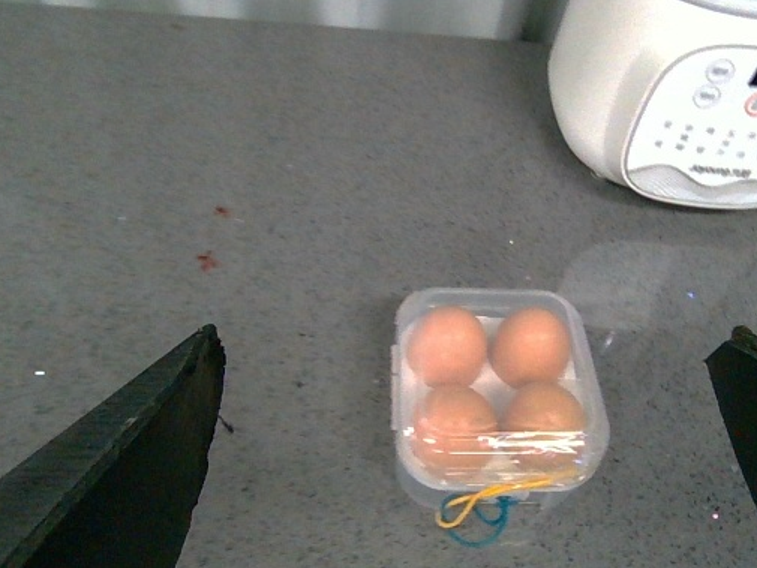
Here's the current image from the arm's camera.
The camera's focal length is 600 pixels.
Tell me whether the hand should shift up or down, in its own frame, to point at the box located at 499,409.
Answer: Down.
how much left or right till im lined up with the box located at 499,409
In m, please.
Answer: Right: 0.032 meters.
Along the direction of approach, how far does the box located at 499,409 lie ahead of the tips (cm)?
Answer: Around 12.2 centimeters.
